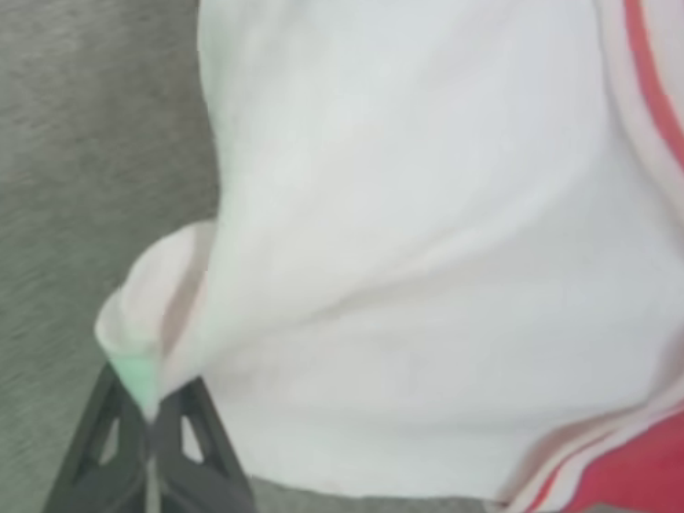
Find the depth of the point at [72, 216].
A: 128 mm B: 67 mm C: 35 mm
A
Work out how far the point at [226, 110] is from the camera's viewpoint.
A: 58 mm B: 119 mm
B
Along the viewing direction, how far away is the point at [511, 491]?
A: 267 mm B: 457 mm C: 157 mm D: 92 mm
C
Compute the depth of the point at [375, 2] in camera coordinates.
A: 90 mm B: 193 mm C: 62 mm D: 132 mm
D
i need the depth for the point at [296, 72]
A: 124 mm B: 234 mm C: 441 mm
A
